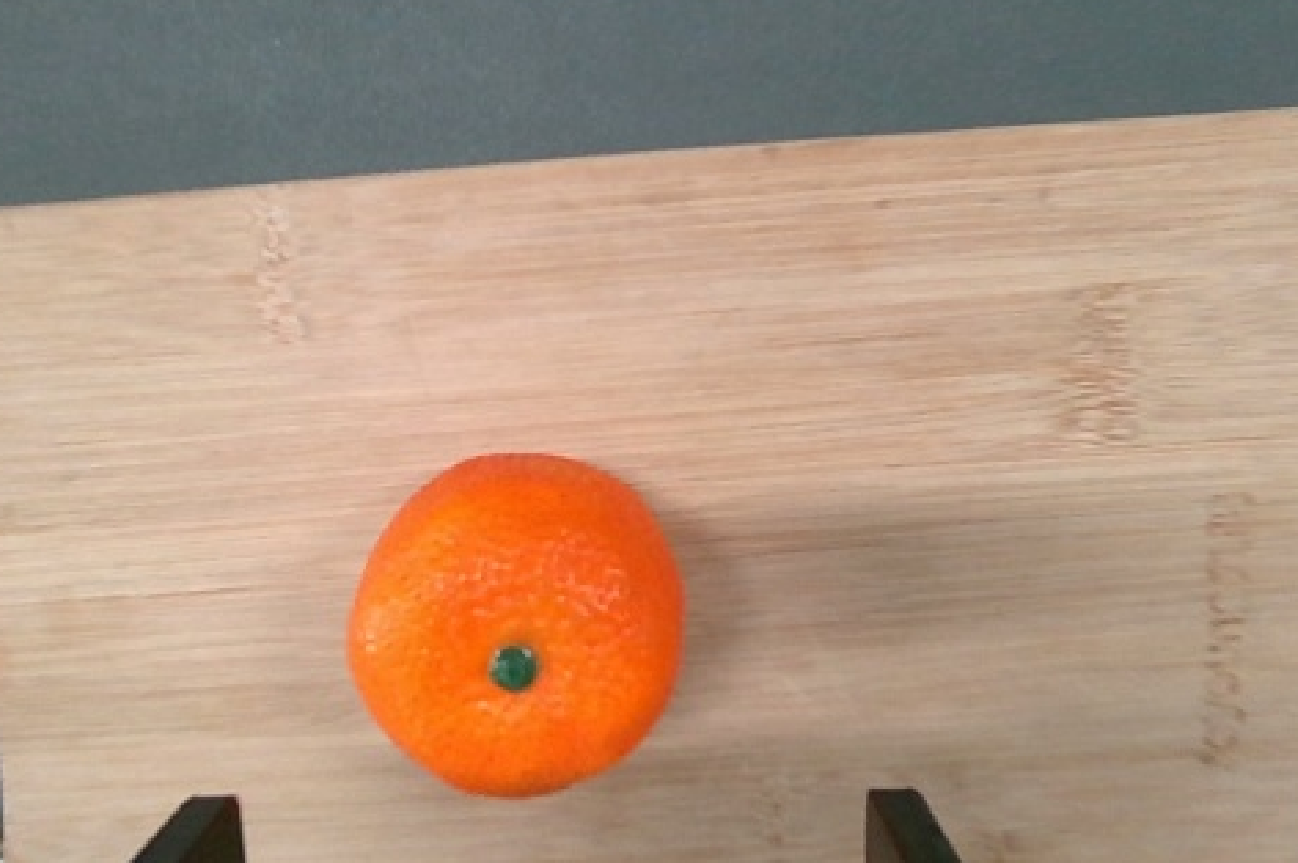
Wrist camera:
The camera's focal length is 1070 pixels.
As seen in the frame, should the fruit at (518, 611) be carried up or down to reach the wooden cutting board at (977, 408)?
Up.
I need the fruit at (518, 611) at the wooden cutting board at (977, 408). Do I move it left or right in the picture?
Right.
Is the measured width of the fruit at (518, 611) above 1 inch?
Yes.
